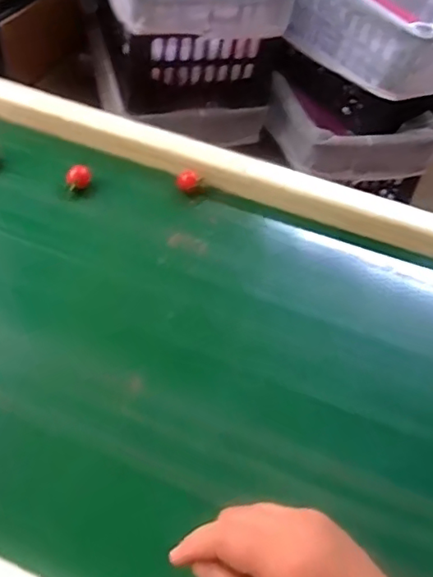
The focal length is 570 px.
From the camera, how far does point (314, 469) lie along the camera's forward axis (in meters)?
0.47

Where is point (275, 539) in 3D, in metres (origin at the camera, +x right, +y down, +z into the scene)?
(0.031, 0.131, 0.342)

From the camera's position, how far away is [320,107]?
947mm

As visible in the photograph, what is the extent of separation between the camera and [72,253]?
0.54 m

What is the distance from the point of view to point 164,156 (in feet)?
2.07

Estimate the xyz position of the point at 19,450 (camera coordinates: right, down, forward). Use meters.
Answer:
(-0.144, 0.114, 0.441)

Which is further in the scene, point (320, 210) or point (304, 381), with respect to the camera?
point (320, 210)

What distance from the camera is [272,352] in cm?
51.1

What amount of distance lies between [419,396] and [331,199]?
0.21 meters

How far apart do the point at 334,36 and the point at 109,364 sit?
0.63 m

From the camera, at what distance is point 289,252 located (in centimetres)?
56.5

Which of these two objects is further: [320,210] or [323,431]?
[320,210]

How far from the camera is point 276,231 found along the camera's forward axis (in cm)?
58.1

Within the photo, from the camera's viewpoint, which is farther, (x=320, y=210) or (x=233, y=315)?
(x=320, y=210)

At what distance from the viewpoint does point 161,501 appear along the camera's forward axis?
437mm

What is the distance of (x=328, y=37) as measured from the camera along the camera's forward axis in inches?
33.29

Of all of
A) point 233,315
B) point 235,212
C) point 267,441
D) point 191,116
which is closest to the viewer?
point 267,441

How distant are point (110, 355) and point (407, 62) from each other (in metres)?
0.58

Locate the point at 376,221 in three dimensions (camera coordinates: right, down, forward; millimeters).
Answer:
(166, -72, 602)

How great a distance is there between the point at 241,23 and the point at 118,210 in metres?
0.37

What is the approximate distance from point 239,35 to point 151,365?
0.52 metres

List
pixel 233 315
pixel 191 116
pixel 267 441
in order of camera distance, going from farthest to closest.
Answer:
pixel 191 116 > pixel 233 315 > pixel 267 441

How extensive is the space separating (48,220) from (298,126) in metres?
0.49
